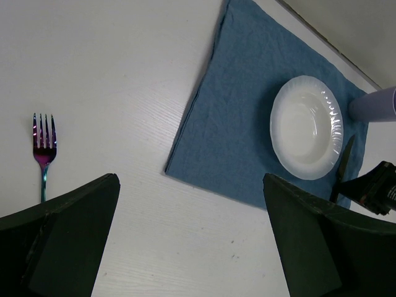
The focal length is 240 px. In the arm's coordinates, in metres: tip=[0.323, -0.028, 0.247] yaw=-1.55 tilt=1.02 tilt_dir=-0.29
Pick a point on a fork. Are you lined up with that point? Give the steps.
Fork: pixel (43, 151)
Where the gripper would land if lowered vertically: (125, 171)
Offset right in the image ≈ -0.105 m
Offset up in the image ≈ 0.027 m
Image right, in the arm's axes = (cos(yaw), sin(yaw)) = (cos(-1.55), sin(-1.55)) = (0.021, -1.000)
Image up, in the arm's axes = (-sin(yaw), cos(yaw)) = (1.000, 0.021)
Move = offset right × image right + offset up × image up = -0.105 × (0.021, -1.000) + 0.027 × (1.000, 0.021) = (0.025, 0.106) m
New position = tip + move = (0.323, -0.028) + (0.025, 0.106) = (0.348, 0.078) m
Length of the move = √(0.025² + 0.106²) = 0.109 m
Lined up (within 0.02 m)? 0.109 ≥ 0.02, so no
